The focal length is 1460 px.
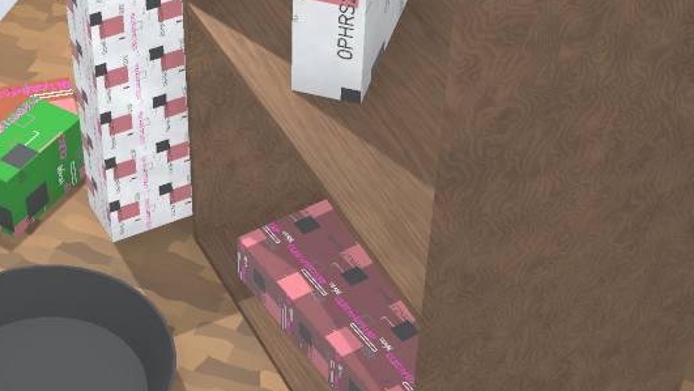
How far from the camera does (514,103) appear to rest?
0.853 m

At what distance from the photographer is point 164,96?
131.7 cm

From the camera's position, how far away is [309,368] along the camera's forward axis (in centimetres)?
128.5

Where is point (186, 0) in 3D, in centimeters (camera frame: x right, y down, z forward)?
(-13.3, -16.2, 120.9)

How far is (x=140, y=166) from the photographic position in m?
1.357

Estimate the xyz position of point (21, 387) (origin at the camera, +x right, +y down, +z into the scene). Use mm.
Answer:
(-284, 168, 1262)

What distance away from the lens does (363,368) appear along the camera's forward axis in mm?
1221

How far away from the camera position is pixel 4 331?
1.308 meters

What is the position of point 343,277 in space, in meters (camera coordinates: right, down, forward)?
(-0.004, 0.073, 1.296)

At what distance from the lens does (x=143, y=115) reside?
51.94 inches

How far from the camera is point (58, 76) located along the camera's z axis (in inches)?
62.43

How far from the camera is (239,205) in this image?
139.8 cm
